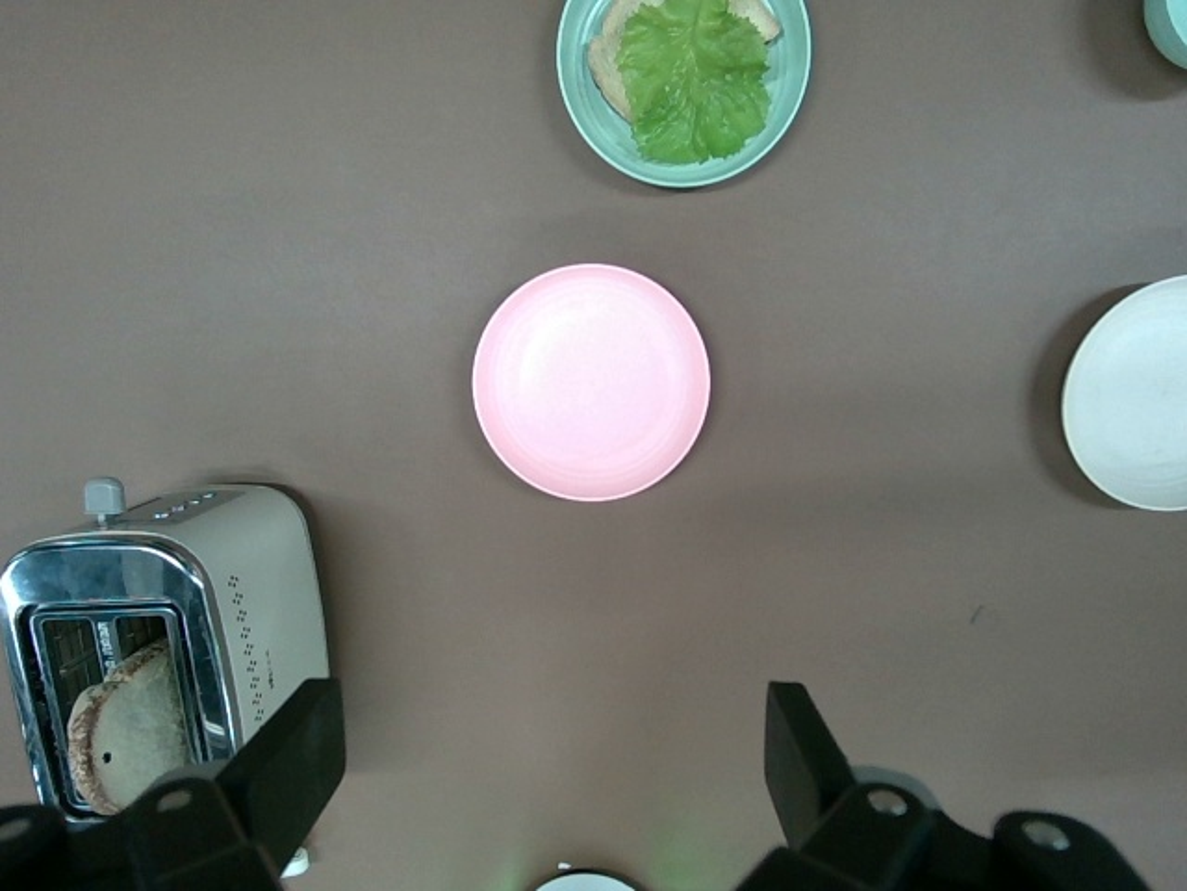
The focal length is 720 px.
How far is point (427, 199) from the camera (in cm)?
60.3
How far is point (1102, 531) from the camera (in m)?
0.641
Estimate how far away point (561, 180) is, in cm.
59.9
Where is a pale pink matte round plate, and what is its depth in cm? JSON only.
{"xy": [590, 362], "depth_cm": 62.1}
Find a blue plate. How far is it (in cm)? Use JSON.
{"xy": [607, 134], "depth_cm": 57.8}
